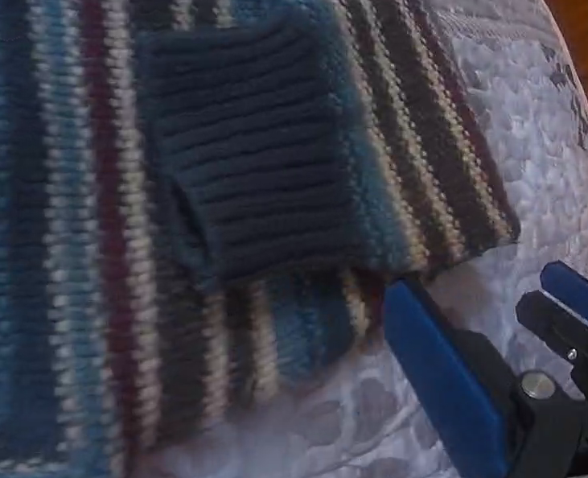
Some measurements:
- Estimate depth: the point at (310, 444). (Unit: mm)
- Around 189 mm
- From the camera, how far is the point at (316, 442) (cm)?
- Around 19.1 cm
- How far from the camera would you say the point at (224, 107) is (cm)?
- Around 16.2 cm
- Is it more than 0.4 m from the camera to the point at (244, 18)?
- No
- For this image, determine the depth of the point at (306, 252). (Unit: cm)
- Around 17.4 cm
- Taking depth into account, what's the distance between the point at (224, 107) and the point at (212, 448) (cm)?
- Around 12.1 cm
